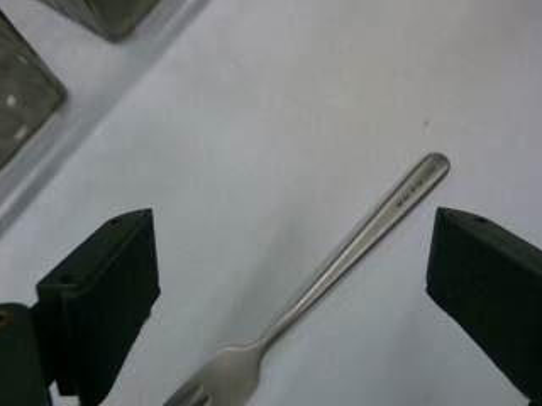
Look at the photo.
Checking point x=249, y=97 against the fork @ x=329, y=279, the farther from the camera turns out to be point x=249, y=97.
Point x=127, y=286 has a depth from the camera of 0.08 m.
distance from the fork @ x=329, y=279 to point x=168, y=232 is roughly 0.08 m
Compared with point x=95, y=361, point x=129, y=63 is farther from the lens by 0.13 m.
Of point x=459, y=92 and point x=363, y=354, the one nearer the lens is point x=363, y=354.
The range from the camera to point x=168, y=232 is 0.18 m.
Point x=249, y=97 and point x=459, y=92 sit about 0.11 m from each other.
